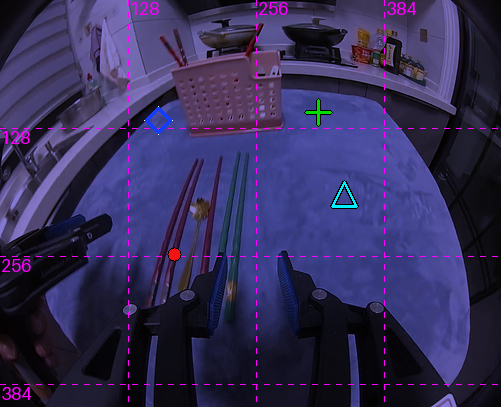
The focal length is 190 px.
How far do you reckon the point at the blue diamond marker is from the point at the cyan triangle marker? distance from the point at the blue diamond marker to the point at the cyan triangle marker is roughly 49.9 cm
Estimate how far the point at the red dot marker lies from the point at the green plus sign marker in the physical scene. The direct distance between the point at the green plus sign marker and the point at the red dot marker works out to 39.8 cm.
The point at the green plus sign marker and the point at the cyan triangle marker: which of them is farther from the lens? Ranking the point at the green plus sign marker and the point at the cyan triangle marker by depth, the farther comes out as the point at the green plus sign marker.
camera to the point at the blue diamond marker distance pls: Along the camera's viewing axis, the point at the blue diamond marker is 45.6 cm out.
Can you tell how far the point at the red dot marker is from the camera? By my estimate, the point at the red dot marker is 20.4 cm from the camera.
